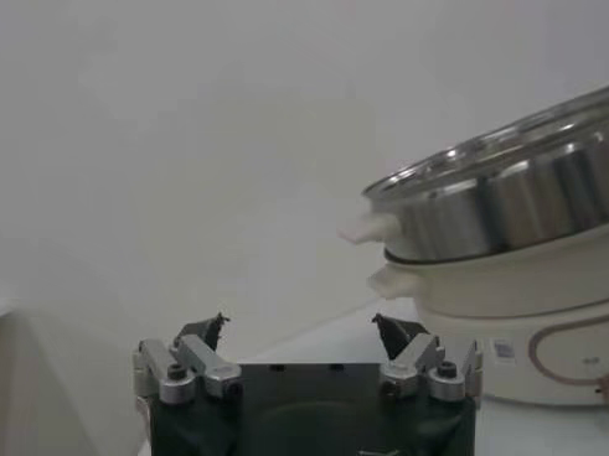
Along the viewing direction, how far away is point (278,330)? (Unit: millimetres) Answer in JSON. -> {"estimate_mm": 759}
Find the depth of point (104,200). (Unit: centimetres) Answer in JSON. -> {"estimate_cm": 71}
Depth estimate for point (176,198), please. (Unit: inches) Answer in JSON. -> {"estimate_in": 28}
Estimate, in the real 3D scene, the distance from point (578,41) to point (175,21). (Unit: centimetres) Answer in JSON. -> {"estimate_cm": 69}
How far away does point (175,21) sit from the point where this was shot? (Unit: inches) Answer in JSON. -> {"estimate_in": 26}
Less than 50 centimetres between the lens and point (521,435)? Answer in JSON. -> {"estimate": true}
